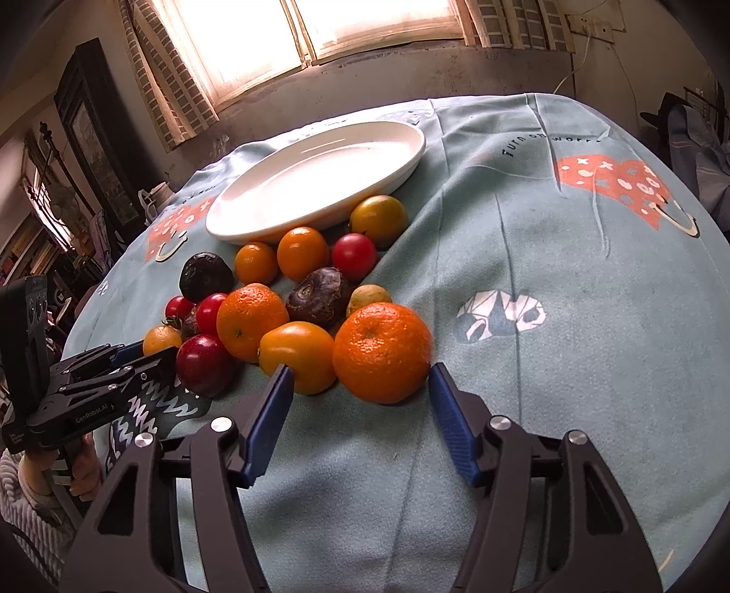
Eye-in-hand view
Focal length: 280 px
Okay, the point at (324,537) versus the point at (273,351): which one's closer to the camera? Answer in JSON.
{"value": "point at (324,537)"}

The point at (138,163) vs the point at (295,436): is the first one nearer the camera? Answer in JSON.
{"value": false}

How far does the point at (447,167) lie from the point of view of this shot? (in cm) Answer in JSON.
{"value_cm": 23.3}

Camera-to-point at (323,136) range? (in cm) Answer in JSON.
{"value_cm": 36.3}

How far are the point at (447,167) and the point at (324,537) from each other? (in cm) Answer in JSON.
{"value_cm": 28.4}

